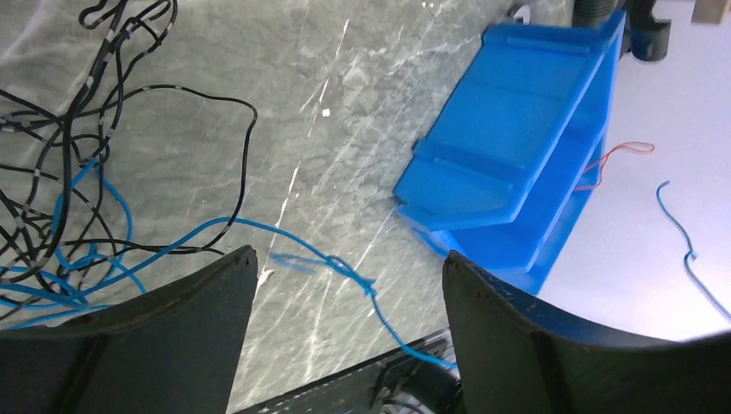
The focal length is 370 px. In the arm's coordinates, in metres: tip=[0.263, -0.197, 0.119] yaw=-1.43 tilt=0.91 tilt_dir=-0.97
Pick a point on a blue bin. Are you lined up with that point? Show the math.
Blue bin: at (490, 206)
Where the gripper would land, going straight down: (210, 176)
Gap right in the picture: about 0.170 m
Gap up in the picture: about -0.054 m
Picture right, in the arm's axes = (cos(yaw), sin(yaw)) = (cos(-1.43), sin(-1.43)) = (0.140, -0.990)
Picture up, in the arm's axes = (-sin(yaw), cos(yaw)) = (0.990, 0.140)
Move = gap right * picture right + gap up * picture up = 0.170 * (0.140, -0.990) + (-0.054) * (0.990, 0.140) = (-0.030, -0.176) m
Goal = tip + move = (0.263, -0.197) + (-0.030, -0.176) = (0.233, -0.373) m
Length of the move = sqrt((-0.030)^2 + (-0.176)^2) = 0.179 m
Lined up (within 0.02 m)? 0.179 >= 0.02, so no
